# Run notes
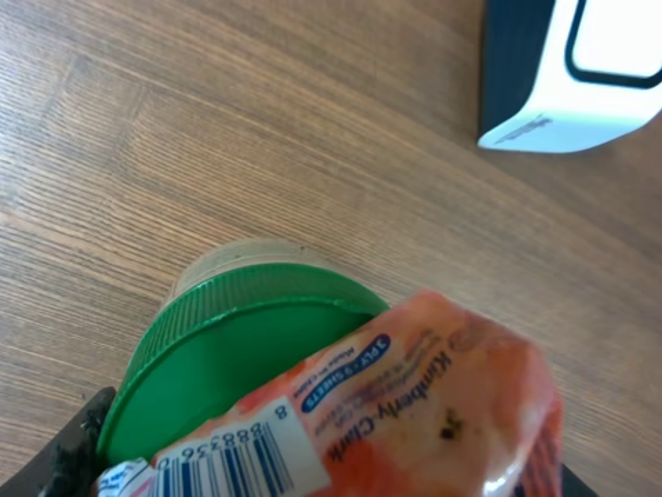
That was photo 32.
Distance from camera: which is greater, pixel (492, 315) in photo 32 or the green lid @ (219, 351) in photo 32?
Pixel (492, 315) in photo 32
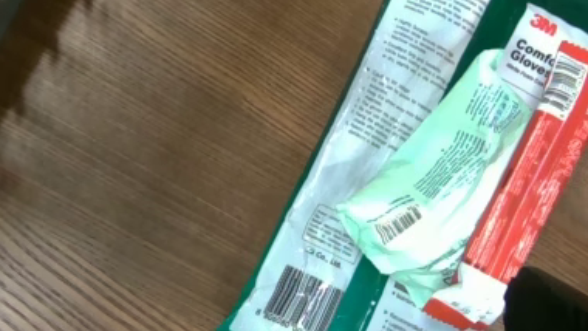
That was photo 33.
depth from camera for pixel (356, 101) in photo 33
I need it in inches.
11.0 in
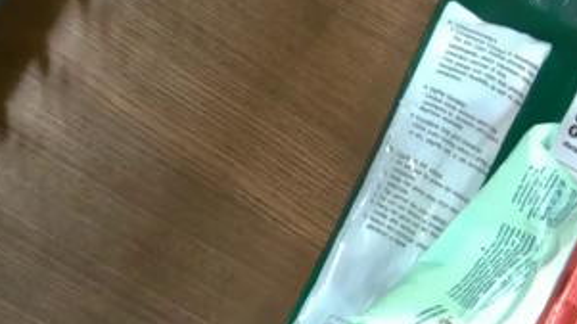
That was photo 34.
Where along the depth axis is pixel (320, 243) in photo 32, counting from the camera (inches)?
10.3 in
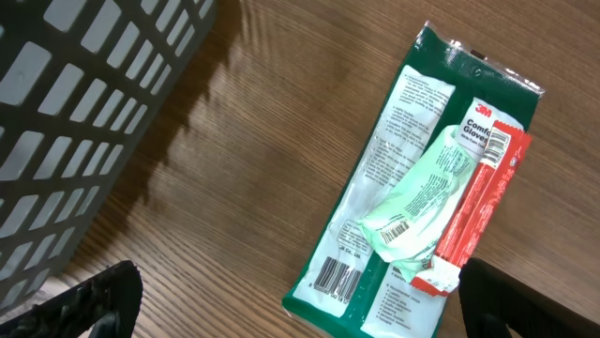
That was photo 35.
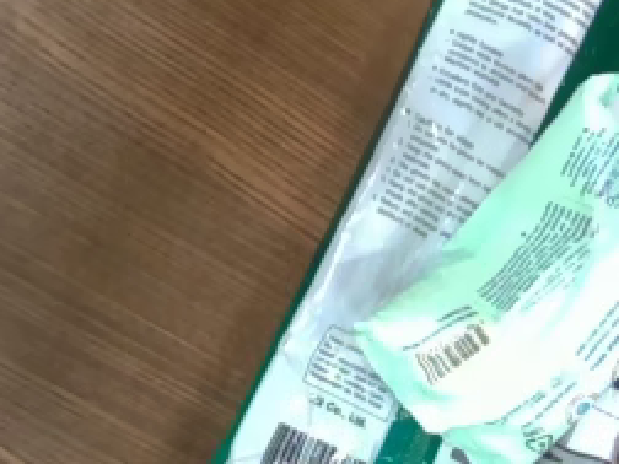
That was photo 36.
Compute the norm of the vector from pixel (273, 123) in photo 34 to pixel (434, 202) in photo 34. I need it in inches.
3.2 in
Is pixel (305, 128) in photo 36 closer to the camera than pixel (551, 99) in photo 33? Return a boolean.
False
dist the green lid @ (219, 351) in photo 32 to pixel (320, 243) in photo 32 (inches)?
7.4 in
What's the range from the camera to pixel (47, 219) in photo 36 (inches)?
10.9 in
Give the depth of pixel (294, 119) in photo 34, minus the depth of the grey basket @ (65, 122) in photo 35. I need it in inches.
4.9 in
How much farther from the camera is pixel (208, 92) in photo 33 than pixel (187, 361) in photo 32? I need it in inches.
8.3 in
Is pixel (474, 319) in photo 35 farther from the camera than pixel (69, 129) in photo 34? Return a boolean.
False
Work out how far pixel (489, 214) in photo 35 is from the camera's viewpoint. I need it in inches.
9.4 in
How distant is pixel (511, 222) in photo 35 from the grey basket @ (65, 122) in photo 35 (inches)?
14.6 in
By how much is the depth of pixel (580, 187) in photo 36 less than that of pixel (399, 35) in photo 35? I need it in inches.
1.6 in
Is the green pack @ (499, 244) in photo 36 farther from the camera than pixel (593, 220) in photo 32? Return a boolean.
False
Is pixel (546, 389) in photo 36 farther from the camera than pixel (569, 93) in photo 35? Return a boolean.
False
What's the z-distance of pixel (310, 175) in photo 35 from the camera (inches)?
11.4 in
